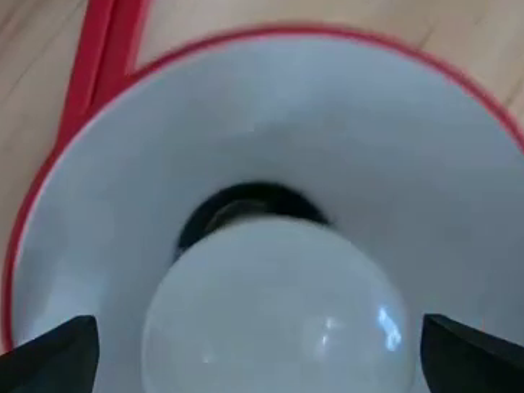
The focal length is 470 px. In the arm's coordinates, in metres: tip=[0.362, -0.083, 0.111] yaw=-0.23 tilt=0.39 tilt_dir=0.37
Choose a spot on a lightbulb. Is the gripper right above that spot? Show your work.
Lightbulb: at (276, 348)
Spot straight below the gripper: (260, 333)
Error right in the image ≈ 0.001 m
Error up in the image ≈ -0.002 m
Image right, in the arm's axes = (cos(yaw), sin(yaw)) = (cos(-0.23), sin(-0.23)) = (0.974, -0.228)
Image up, in the arm's axes = (-sin(yaw), cos(yaw)) = (0.228, 0.974)
Move = error right × image right + error up × image up = 0.001 × (0.974, -0.228) + (-0.002) × (0.228, 0.974) = (0.001, -0.002) m
Target = tip + move = (0.362, -0.083) + (0.001, -0.002) = (0.363, -0.085) m
Length of the move = √(0.001² + (-0.002)²) = 0.002 m
Lined up (within 0.02 m)? 0.002 < 0.02, so yes
